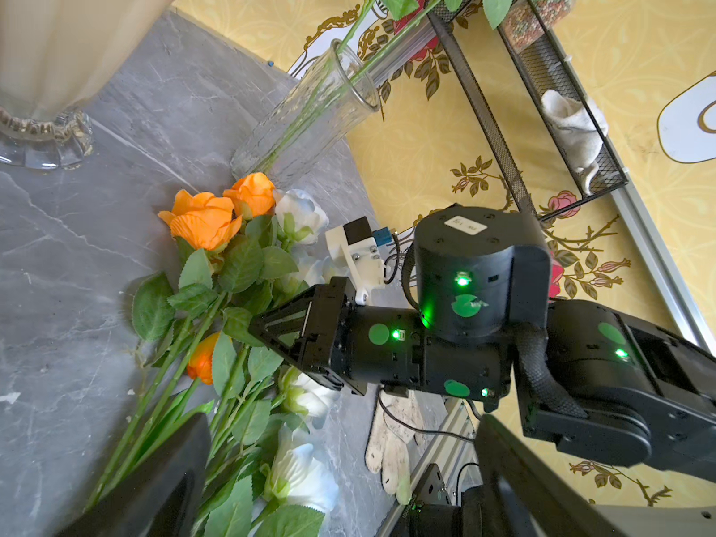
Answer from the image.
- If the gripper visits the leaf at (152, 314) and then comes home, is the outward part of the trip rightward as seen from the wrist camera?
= no
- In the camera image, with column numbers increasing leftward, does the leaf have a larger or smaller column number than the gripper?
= larger
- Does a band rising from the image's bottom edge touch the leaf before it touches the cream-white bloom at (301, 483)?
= no
